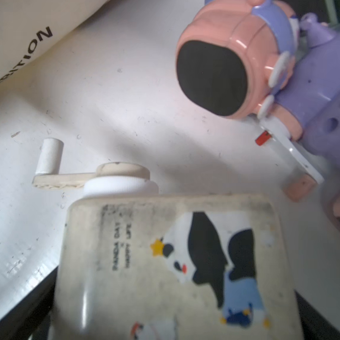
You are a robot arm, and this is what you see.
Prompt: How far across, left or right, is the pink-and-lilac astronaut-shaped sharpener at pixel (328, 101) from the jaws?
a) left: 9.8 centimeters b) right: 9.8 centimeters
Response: b)

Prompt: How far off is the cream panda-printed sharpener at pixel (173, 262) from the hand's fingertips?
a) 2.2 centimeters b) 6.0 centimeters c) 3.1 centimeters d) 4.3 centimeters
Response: d)

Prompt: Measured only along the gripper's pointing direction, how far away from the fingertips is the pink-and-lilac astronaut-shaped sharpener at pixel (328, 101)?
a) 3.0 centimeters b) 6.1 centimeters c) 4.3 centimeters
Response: b)

